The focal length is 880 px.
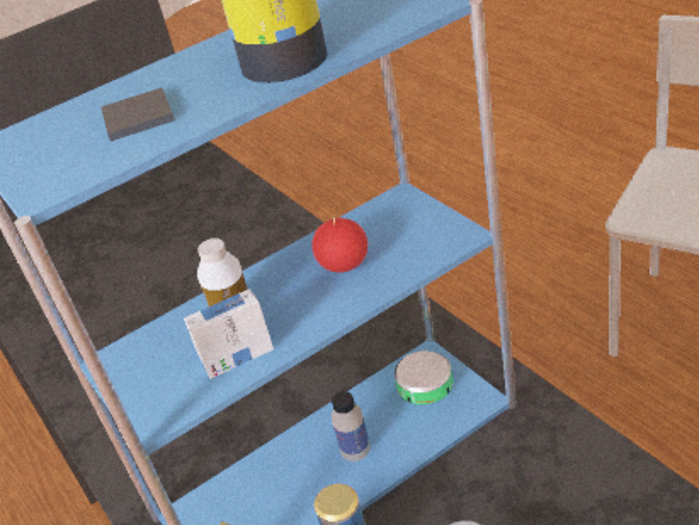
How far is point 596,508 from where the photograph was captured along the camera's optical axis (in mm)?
1129

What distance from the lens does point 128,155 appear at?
78.7 cm

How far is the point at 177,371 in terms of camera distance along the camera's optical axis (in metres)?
1.00

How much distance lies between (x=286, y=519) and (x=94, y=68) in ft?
3.81

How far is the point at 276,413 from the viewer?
4.447ft

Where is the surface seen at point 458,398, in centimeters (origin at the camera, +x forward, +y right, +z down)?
(130.3, 16.1, 20.1)

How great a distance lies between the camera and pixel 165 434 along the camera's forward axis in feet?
3.05

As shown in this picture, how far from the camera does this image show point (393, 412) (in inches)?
51.34

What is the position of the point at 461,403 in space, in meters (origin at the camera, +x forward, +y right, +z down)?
(1.294, 0.164, 0.207)

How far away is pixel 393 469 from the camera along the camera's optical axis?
1221mm

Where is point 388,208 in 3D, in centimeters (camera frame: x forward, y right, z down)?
(118.4, 5.2, -7.3)

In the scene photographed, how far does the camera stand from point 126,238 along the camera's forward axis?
5.952 ft

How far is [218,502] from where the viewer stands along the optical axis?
1229mm

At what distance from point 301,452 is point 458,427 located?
0.749 feet

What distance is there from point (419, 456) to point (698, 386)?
145.1cm
